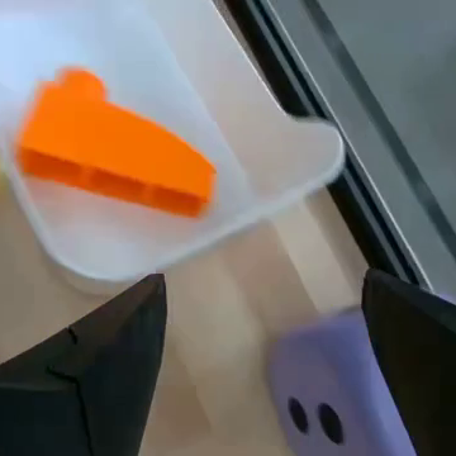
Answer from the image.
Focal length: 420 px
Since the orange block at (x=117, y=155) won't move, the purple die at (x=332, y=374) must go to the left in the image to meet it.
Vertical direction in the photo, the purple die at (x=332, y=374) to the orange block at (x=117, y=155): up.
